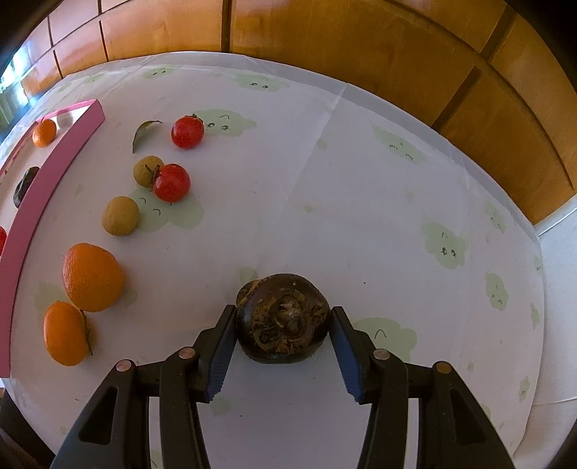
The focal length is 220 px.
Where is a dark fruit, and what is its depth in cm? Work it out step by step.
Position in the image: (283, 316)
Opposite edges: (237, 318), (328, 318)
Size in pixels = 328 - 237 = 91 px
Physical size ≈ 4.6 cm
Depth = focal length * physical size / size in pixels = 220 * 4.6 / 91 = 11.1 cm
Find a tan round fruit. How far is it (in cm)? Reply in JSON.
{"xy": [121, 214], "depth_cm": 11.3}
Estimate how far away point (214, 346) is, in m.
0.080
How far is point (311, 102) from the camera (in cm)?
20.8
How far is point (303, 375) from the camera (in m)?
0.113
